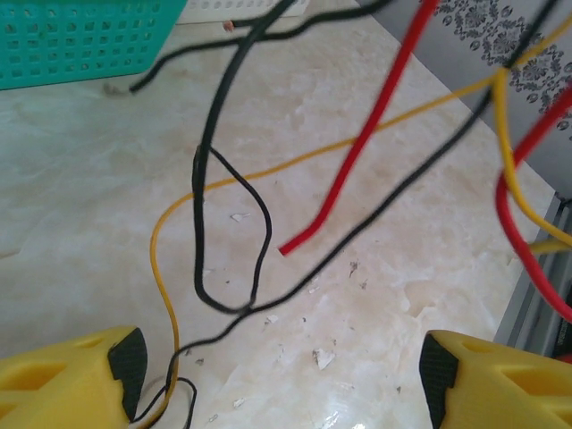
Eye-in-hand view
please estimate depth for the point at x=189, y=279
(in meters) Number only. 0.22
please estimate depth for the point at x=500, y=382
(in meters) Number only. 0.06
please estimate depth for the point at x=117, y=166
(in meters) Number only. 0.24
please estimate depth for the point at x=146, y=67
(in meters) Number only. 0.29
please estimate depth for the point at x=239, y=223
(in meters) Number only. 0.26
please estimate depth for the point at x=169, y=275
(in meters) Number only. 0.22
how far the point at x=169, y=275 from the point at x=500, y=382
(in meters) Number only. 0.19
